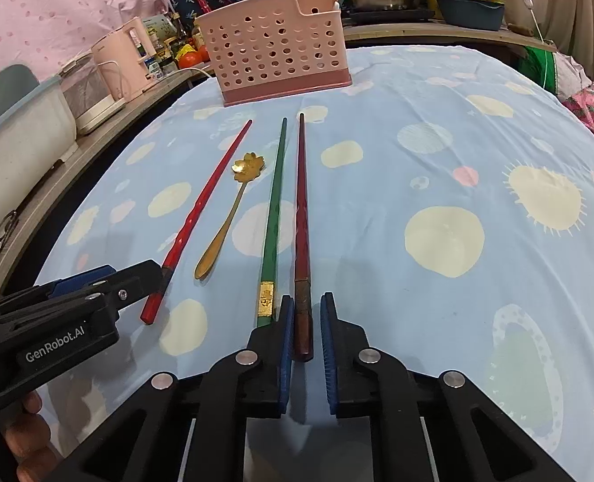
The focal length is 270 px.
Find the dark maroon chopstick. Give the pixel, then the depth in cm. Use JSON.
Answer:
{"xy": [302, 227], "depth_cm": 16.2}

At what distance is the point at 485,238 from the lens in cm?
12.4

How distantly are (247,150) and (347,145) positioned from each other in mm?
95

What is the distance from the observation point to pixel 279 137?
24.9 cm

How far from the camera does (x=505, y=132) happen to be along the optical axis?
176 mm

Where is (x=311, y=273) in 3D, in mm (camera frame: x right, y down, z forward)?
(8, 17, 142)

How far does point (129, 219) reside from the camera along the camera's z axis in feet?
0.751

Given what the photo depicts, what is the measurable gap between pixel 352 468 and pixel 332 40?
1.286ft

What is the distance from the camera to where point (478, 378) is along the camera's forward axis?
85 mm

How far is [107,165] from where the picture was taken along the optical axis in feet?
1.356

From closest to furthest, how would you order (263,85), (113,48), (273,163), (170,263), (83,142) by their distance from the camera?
(170,263) < (273,163) < (263,85) < (83,142) < (113,48)

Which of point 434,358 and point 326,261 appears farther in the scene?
point 326,261

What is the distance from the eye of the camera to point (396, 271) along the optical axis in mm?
129

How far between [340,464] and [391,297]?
7.8 cm

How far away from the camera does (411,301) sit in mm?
117

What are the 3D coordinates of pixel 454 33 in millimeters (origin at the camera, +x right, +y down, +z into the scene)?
(399, -536, 468)

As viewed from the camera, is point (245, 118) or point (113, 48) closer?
point (245, 118)

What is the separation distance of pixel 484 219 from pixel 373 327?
9.1cm

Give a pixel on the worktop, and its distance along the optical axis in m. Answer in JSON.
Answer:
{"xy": [440, 138], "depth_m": 0.189}
